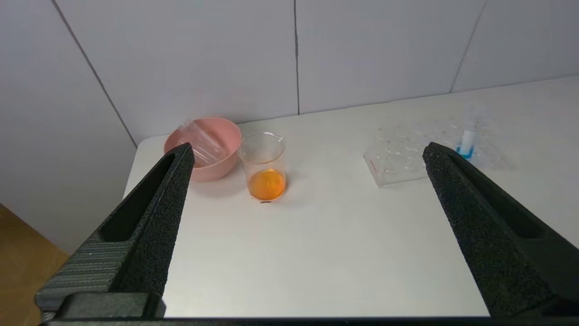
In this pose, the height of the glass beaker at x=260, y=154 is 95 mm.
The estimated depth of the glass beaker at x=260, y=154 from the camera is 548 mm.
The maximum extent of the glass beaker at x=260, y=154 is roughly 128 mm.
